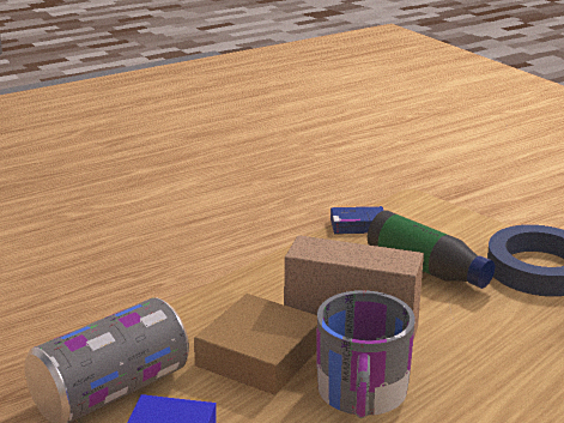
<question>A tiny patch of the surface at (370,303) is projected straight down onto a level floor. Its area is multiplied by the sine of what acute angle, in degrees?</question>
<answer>0 deg</answer>
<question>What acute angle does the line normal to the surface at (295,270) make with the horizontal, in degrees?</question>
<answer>0 deg</answer>
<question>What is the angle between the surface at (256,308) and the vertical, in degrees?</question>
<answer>90 deg</answer>
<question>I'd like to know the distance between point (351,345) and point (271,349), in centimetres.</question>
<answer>8.8 cm</answer>
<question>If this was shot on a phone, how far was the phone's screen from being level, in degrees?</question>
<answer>64 deg</answer>
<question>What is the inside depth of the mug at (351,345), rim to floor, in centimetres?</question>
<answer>6.4 cm</answer>
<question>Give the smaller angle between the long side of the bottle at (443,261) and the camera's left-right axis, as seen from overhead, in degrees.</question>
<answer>44 deg</answer>
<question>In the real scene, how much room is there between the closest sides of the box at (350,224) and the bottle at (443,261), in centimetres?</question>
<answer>2.1 cm</answer>
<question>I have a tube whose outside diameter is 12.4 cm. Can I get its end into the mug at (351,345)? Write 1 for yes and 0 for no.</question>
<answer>0</answer>
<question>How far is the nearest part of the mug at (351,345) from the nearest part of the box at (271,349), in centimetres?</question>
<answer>1.8 cm</answer>
